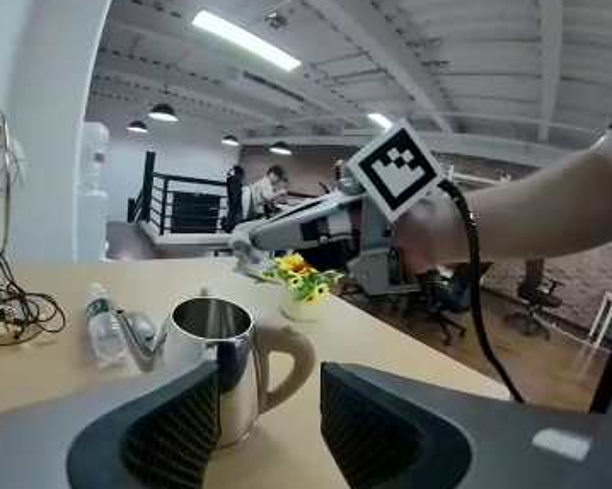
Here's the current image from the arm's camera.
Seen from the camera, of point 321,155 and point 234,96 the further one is point 321,155.
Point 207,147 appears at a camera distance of 16.9 ft.
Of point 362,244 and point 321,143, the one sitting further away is point 321,143.
